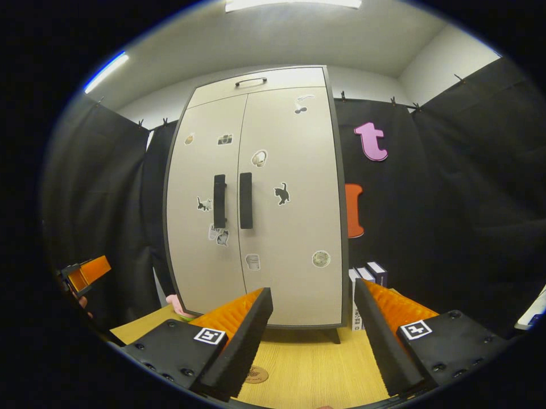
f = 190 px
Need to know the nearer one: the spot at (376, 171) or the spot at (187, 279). the spot at (187, 279)
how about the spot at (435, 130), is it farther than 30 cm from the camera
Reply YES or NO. YES
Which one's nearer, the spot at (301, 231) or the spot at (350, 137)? the spot at (301, 231)
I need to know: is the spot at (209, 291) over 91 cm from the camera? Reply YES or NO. NO
